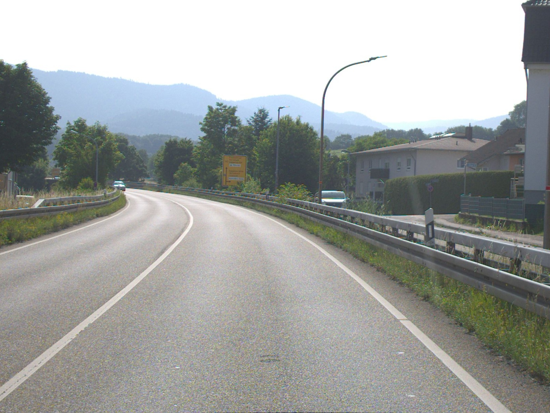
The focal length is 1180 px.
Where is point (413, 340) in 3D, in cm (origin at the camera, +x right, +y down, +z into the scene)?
(139, 134, 1181)

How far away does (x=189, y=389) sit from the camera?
9001mm

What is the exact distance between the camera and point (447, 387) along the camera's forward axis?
9.20 meters

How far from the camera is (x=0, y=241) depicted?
1107 inches

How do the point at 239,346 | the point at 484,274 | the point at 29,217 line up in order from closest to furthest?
the point at 239,346 → the point at 484,274 → the point at 29,217

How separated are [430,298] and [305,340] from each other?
182 inches

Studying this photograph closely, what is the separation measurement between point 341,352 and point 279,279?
330 inches

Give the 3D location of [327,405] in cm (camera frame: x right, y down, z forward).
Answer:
(38, 142, 847)

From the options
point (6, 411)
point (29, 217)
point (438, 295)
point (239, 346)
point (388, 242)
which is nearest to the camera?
point (6, 411)

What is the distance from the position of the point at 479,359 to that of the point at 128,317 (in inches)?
189

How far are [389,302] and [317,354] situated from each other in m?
5.05

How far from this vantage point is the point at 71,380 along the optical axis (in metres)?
9.43

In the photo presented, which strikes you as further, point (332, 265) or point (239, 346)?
point (332, 265)

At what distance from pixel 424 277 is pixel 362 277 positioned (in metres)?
2.05

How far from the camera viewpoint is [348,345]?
1158cm

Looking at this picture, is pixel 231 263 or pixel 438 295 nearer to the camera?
pixel 438 295

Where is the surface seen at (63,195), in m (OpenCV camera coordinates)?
(-8.20, -0.42, 45.86)

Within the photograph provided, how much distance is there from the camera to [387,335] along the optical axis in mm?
12250

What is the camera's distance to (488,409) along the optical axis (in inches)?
321

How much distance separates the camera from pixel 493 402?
8.50 m

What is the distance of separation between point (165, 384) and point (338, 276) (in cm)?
1104

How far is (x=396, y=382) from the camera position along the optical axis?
940cm

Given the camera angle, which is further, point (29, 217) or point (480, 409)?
point (29, 217)
